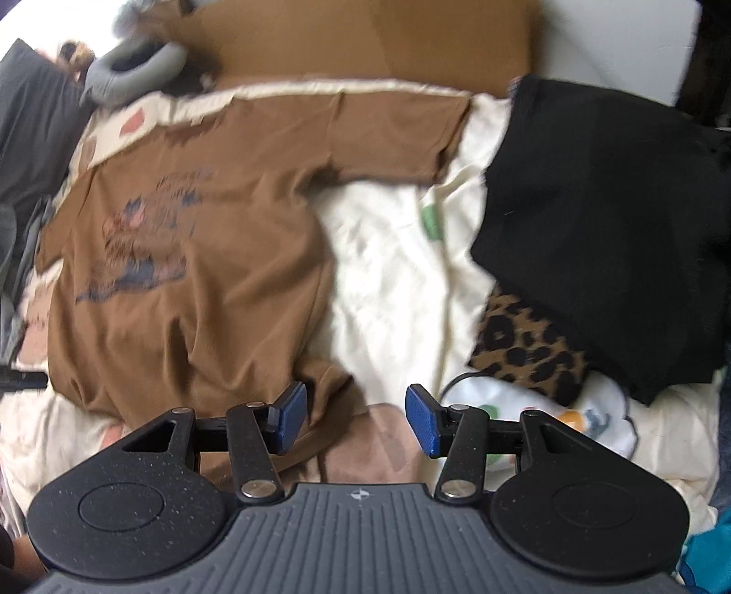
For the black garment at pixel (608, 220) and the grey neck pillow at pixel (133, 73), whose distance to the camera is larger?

The grey neck pillow

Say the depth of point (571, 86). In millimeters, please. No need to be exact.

228 mm

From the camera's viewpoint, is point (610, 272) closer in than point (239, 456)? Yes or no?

No

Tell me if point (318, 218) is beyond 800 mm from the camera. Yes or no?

No

